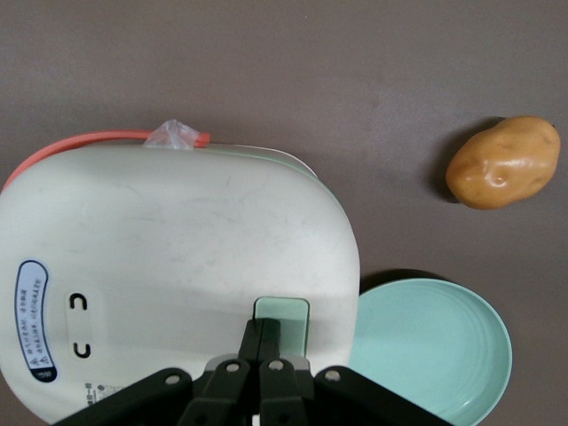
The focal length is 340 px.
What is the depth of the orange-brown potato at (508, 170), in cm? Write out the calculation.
Actual size ≈ 6.4 cm
Edges: (486, 130), (524, 198)
Apparent size = √((524 - 486)² + (198 - 130)²) = 78 px
Depth = focal length × actual size / apparent size = 340 × 6.4 / 78 = 27.9 cm
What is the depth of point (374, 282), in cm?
35.0
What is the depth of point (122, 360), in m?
0.161
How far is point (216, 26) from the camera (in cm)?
30.0
